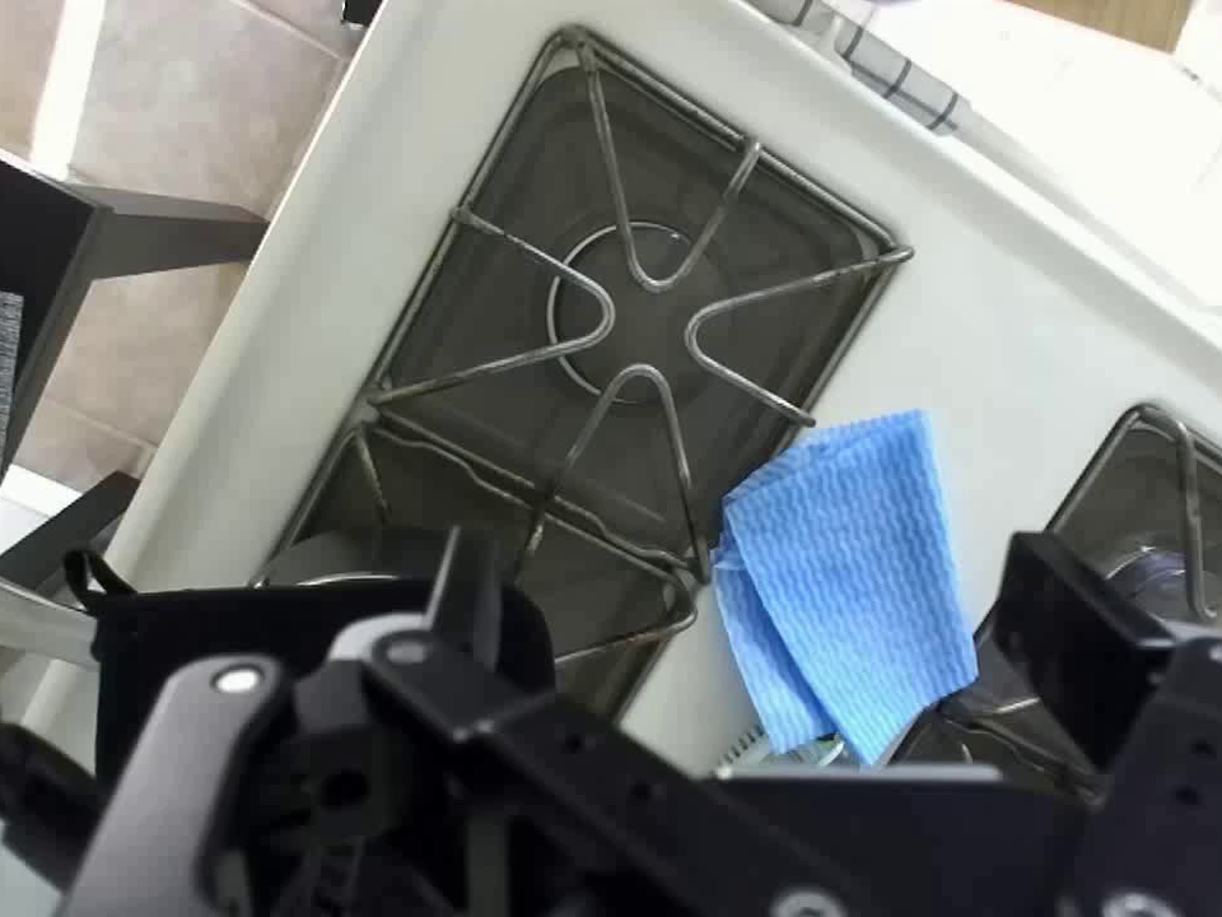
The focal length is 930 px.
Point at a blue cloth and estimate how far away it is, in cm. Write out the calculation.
Location: (834, 571)
Edges: (725, 621), (954, 573)
Size in the image = sqrt((954 - 725)^2 + (621 - 573)^2) = 234 px
Actual size: about 13.8 cm
Depth = focal length * actual size / size in the image = 930 * 13.8 / 234 = 54.8 cm
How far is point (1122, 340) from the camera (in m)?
0.535
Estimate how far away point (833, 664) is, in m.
0.532
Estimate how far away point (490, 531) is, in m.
0.515
